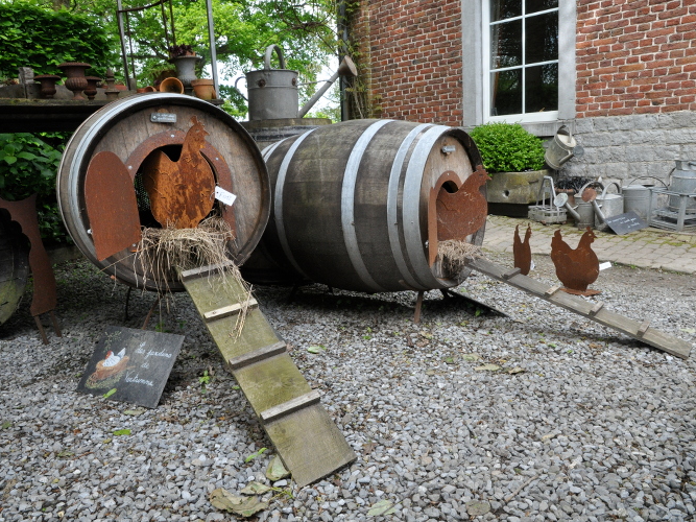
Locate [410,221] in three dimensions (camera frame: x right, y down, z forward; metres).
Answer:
(0.35, -0.22, 3.16)

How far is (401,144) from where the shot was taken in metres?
3.28

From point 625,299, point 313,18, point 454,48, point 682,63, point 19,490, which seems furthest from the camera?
point 313,18

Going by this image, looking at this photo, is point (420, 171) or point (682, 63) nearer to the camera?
point (420, 171)

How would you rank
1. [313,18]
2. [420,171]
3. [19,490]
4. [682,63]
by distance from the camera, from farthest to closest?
[313,18] → [682,63] → [420,171] → [19,490]

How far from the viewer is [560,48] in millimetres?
6980

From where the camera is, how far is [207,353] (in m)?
3.20

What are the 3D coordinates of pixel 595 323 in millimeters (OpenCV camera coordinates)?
(1529, 384, 3462)

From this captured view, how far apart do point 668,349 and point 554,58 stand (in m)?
5.44

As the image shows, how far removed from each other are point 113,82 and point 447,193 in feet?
8.28

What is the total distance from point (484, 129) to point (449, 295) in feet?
13.3

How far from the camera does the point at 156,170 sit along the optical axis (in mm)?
2962

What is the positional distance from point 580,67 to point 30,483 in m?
7.04

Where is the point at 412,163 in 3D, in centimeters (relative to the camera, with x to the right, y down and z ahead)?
(37, -55, 318)

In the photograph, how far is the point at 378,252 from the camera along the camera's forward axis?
10.9 ft

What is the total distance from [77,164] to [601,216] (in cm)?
543

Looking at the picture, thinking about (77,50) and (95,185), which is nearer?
(95,185)

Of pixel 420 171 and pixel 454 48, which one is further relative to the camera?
pixel 454 48

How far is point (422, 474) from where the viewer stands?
2020 mm

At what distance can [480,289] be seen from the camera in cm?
434

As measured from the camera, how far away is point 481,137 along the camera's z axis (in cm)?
725

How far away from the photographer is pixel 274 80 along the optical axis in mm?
5251

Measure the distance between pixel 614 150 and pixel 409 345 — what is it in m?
4.97
